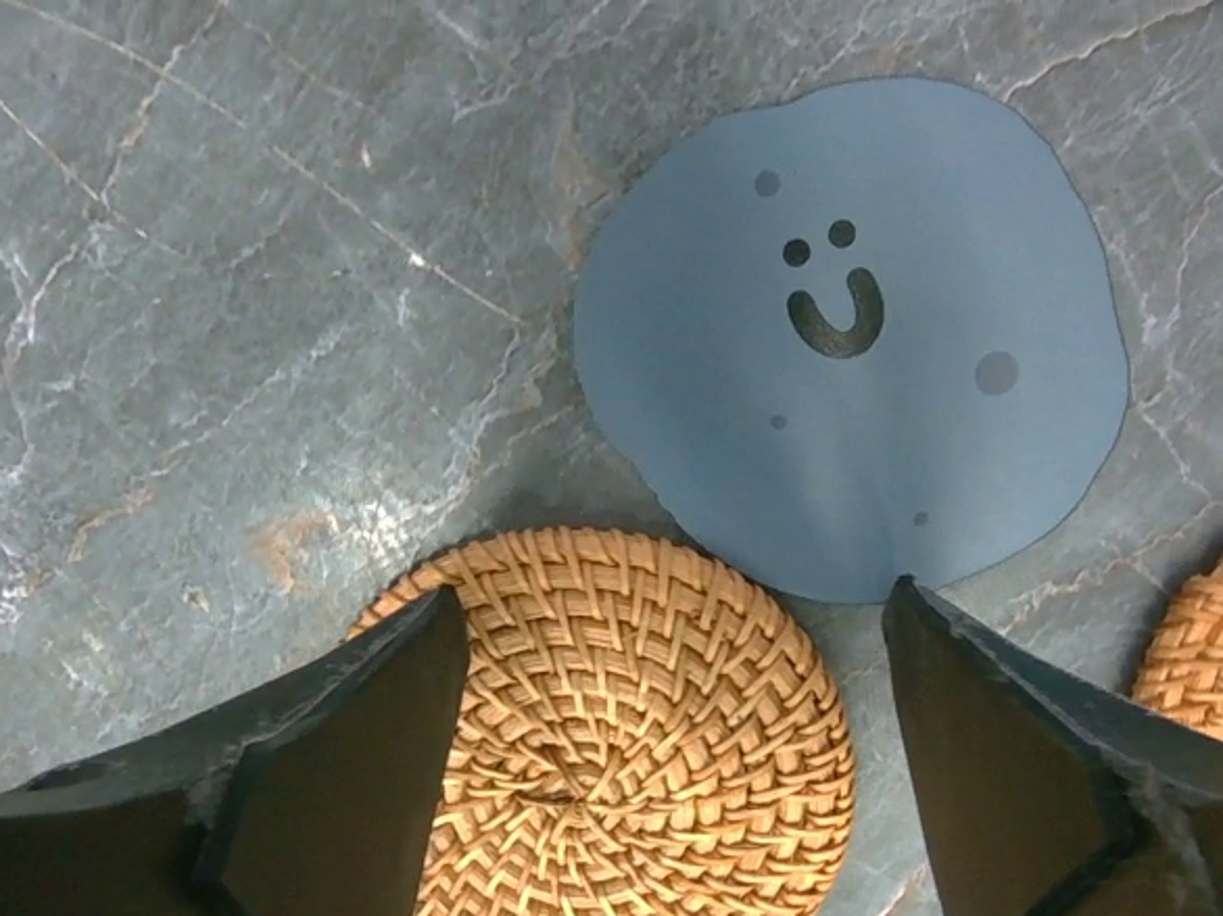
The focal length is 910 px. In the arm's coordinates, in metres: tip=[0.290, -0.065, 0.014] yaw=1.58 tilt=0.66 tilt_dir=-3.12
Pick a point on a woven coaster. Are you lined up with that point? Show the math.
Woven coaster: at (648, 781)
Where the gripper would land if it went straight down: (675, 600)
Error right in the image ≈ -0.005 m
Error up in the image ≈ -0.033 m
Image right, in the arm's axes = (cos(yaw), sin(yaw)) = (cos(1.58), sin(1.58)) = (-0.009, 1.000)
Image up, in the arm's axes = (-sin(yaw), cos(yaw)) = (-1.000, -0.009)
Move = error right × image right + error up × image up = -0.005 × (-0.009, 1.000) + (-0.033) × (-1.000, -0.009) = (0.033, -0.005) m
Goal = tip + move = (0.290, -0.065) + (0.033, -0.005) = (0.323, -0.070) m
Length of the move = √(0.033² + (-0.005)²) = 0.033 m
Lined up (within 0.02 m)? 0.033 ≥ 0.02, so no
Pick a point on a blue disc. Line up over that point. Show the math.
Blue disc: at (852, 345)
Where the gripper would land if it went straight down: (675, 600)
Error right in the image ≈ 0.028 m
Error up in the image ≈ 0.042 m
Image right, in the arm's axes = (cos(yaw), sin(yaw)) = (cos(1.58), sin(1.58)) = (-0.009, 1.000)
Image up, in the arm's axes = (-sin(yaw), cos(yaw)) = (-1.000, -0.009)
Move = error right × image right + error up × image up = 0.028 × (-0.009, 1.000) + 0.042 × (-1.000, -0.009) = (-0.042, 0.028) m
Goal = tip + move = (0.290, -0.065) + (-0.042, 0.028) = (0.248, -0.037) m
Length of the move = √((-0.042)² + 0.028²) = 0.050 m
Already lined up (within 0.02 m)? 0.050 ≥ 0.02, so no
